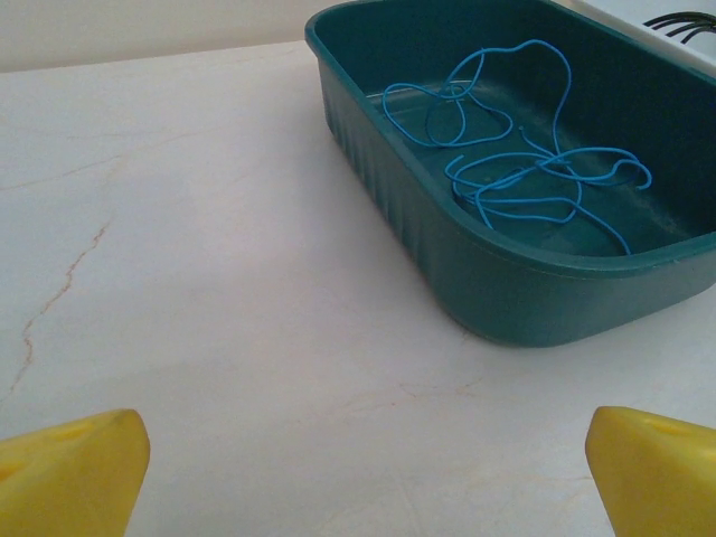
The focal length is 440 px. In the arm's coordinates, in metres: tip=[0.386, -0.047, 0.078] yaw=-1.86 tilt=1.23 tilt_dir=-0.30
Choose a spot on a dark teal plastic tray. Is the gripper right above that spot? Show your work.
Dark teal plastic tray: pixel (530, 284)
Spot straight below the gripper: (364, 518)
Offset right in the picture: about 0.053 m
Offset up in the picture: about 0.052 m
Picture right, in the arm's axes = (cos(yaw), sin(yaw)) = (cos(-1.86), sin(-1.86)) = (-0.285, -0.958)
Picture up, in the arm's axes = (-sin(yaw), cos(yaw)) = (0.958, -0.285)
Move = offset right * picture right + offset up * picture up = 0.053 * (-0.285, -0.958) + 0.052 * (0.958, -0.285) = (0.035, -0.066) m
New position = tip + move = (0.386, -0.047) + (0.035, -0.066) = (0.421, -0.113) m
Length of the move = sqrt(0.035^2 + (-0.066)^2) = 0.075 m
Lined up (within 0.02 m)? 0.075 >= 0.02, so no
